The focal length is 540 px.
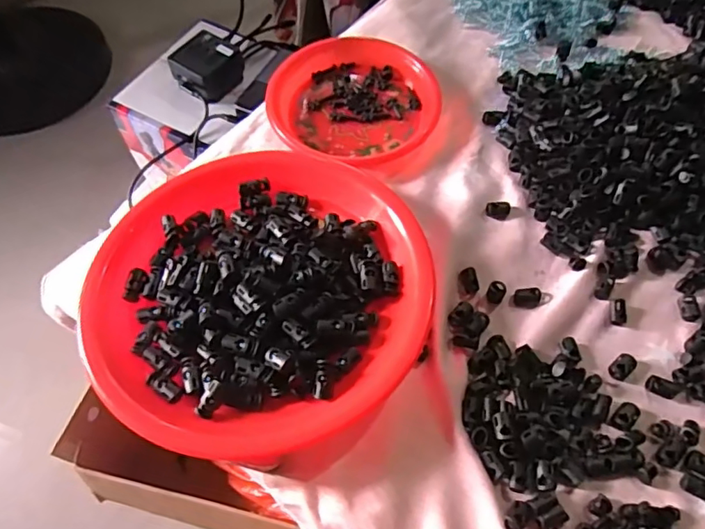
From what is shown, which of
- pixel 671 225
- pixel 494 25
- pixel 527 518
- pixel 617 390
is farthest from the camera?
pixel 494 25

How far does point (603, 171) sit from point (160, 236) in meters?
0.379

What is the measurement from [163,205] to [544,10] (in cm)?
44.8

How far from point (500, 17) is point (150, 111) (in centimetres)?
46.2

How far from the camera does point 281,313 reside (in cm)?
38.6

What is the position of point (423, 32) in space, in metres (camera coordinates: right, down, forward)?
(0.076, -0.247, 0.586)

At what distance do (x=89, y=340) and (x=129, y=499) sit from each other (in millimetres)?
399

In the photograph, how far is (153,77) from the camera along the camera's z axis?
77.8cm

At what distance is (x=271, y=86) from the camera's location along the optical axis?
0.524m

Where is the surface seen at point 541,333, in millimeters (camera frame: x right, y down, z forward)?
(147, 53, 415)

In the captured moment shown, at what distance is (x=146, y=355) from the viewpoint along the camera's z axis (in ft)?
1.284

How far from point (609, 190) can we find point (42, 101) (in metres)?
1.260

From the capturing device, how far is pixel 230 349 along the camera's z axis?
380mm

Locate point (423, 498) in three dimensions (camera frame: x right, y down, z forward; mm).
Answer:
(48, 158, 358)

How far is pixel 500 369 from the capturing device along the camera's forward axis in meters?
0.396

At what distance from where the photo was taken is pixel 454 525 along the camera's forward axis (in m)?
0.350

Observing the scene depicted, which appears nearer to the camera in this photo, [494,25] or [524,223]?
[524,223]

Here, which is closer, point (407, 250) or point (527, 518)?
point (527, 518)

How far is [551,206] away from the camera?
46.6 cm

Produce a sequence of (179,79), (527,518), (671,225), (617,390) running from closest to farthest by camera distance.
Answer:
(527,518)
(617,390)
(671,225)
(179,79)

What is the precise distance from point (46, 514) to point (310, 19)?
2.808 feet

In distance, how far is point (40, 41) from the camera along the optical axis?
3.946ft

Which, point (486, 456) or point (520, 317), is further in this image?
point (520, 317)
